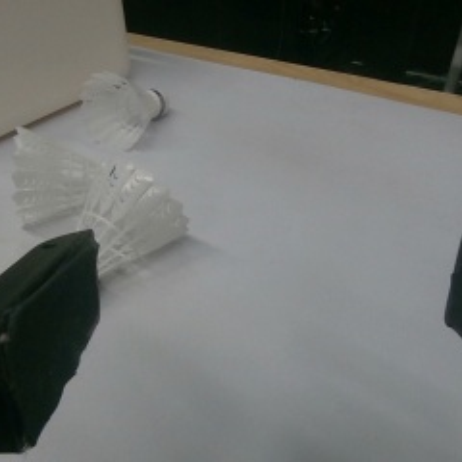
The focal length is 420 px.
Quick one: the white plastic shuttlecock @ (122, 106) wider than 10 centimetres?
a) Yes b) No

b)

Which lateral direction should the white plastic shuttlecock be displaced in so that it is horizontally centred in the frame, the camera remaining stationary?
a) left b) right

b)

